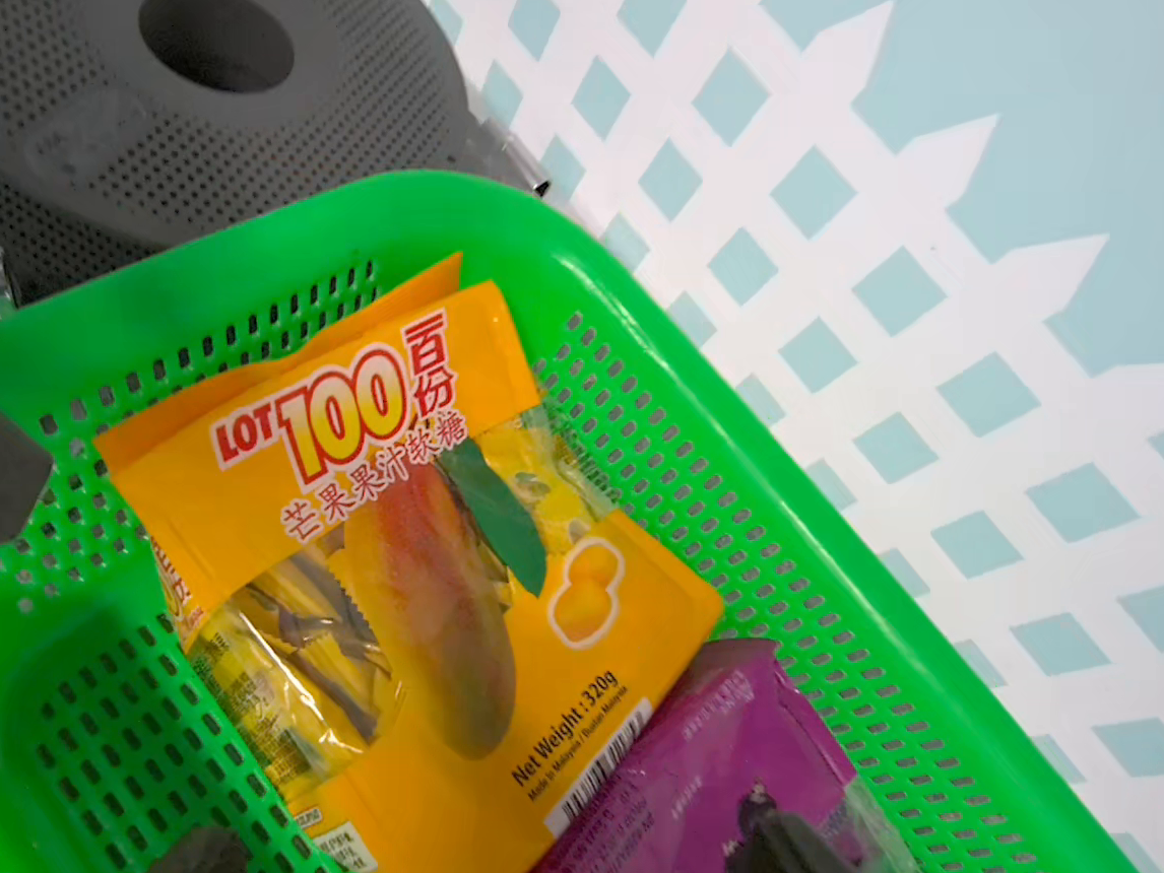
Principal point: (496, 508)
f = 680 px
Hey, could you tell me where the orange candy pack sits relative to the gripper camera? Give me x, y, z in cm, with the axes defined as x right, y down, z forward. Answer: (-1.5, 3.9, 20.1)
